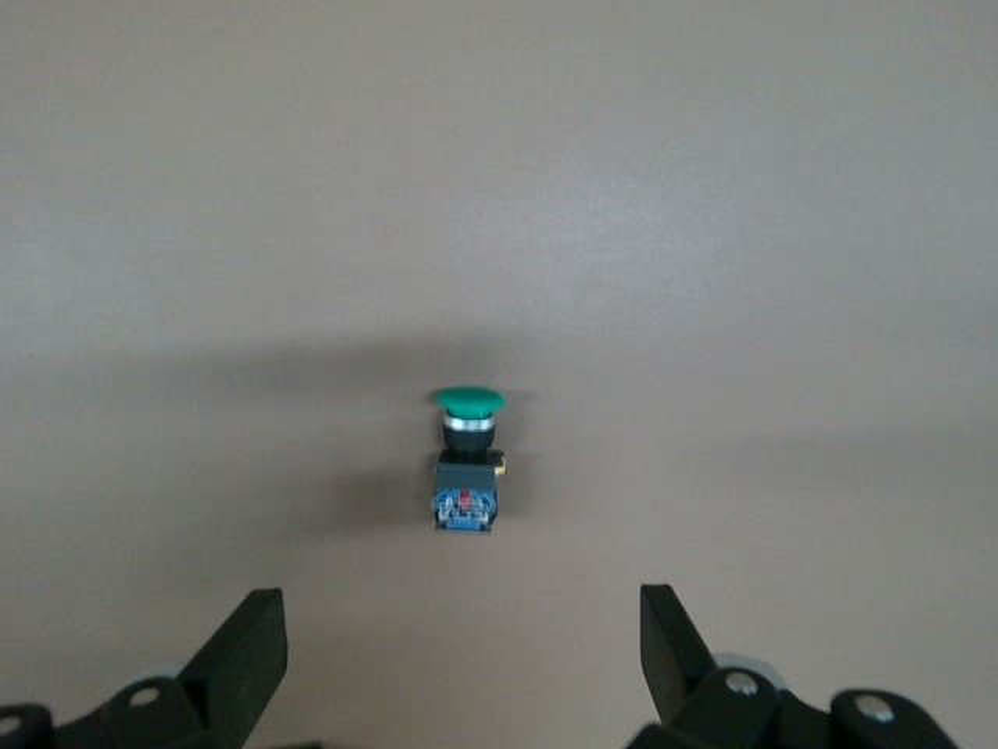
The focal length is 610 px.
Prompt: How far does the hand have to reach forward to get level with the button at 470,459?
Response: 17.2 cm in the pointing direction.

